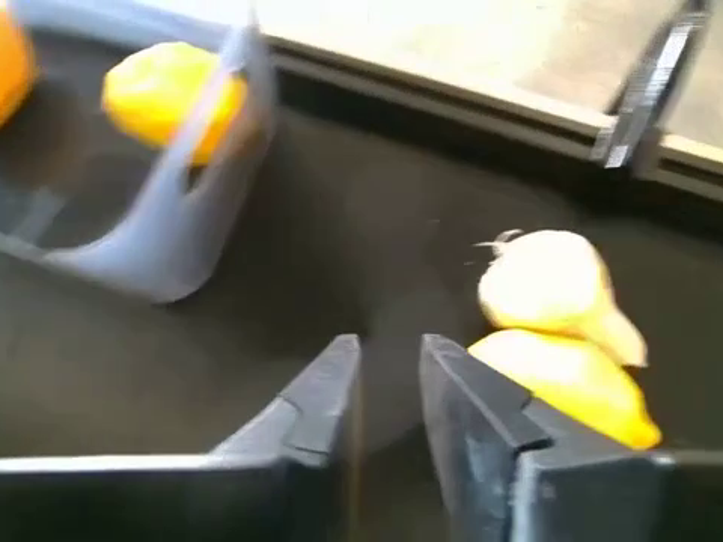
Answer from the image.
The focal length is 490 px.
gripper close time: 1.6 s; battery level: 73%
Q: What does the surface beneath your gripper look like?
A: It is a plain, dark surface.
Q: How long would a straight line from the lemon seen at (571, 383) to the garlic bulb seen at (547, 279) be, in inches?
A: 1.6 inches
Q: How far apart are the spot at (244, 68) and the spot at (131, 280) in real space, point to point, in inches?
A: 3.8 inches
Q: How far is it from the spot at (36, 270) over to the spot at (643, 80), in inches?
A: 12.0 inches
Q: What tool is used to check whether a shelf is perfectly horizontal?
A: A spirit level
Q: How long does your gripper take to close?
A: It takes 1.6 seconds.
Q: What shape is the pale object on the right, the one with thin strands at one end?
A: It is round and bulbous, narrowing to a stem at one end.
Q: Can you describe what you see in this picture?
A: My gripper is over a dark surface with a pale garlic-like bulb and a yellow lemon-like fruit on the right, and a whitish translucent container near another yellow fruit at the upper left.
